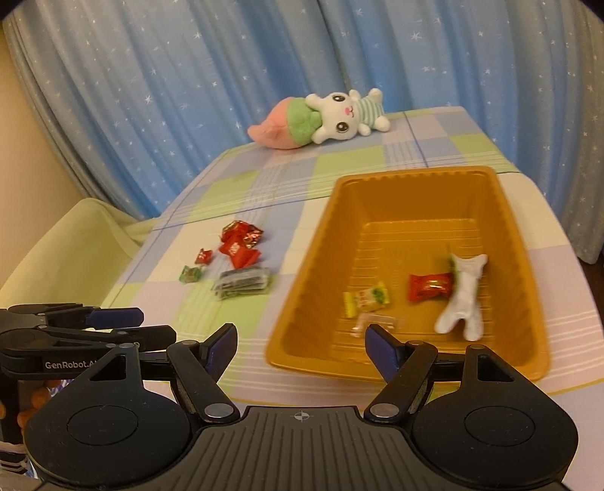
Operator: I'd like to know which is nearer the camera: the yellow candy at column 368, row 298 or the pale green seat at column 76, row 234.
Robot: The yellow candy.
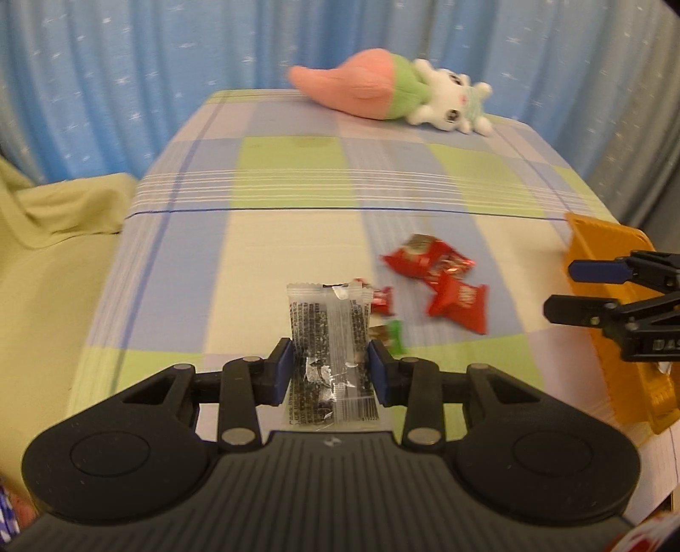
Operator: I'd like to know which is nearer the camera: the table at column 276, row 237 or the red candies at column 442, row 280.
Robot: The red candies.
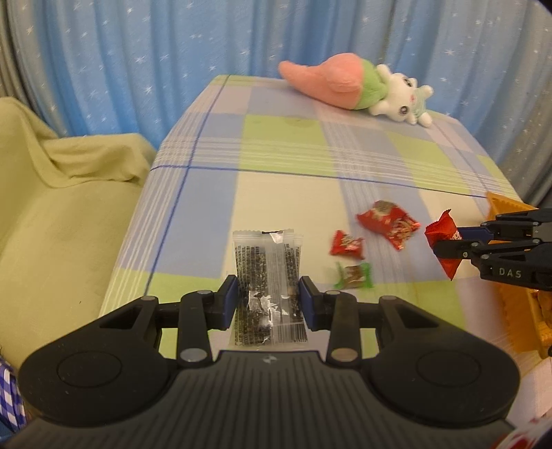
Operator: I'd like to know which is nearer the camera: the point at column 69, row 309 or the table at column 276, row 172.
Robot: The table at column 276, row 172.
